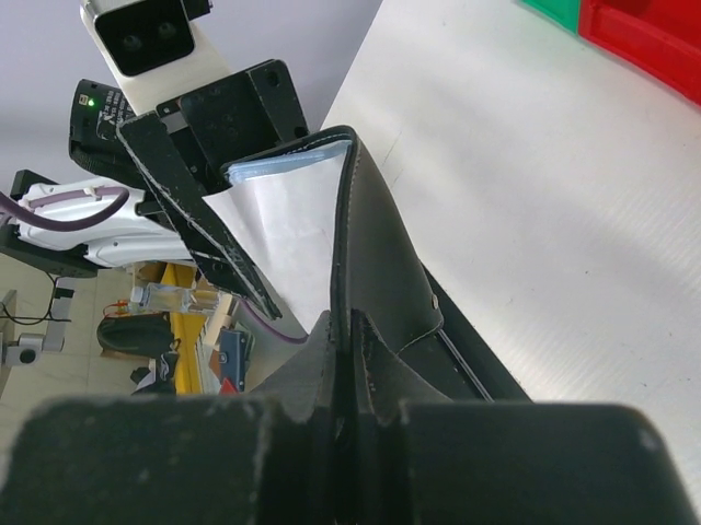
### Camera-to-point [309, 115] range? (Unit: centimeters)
About 78.8 centimetres from the camera.

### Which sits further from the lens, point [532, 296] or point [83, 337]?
Point [83, 337].

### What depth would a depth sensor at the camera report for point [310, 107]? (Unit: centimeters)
77.8 centimetres.

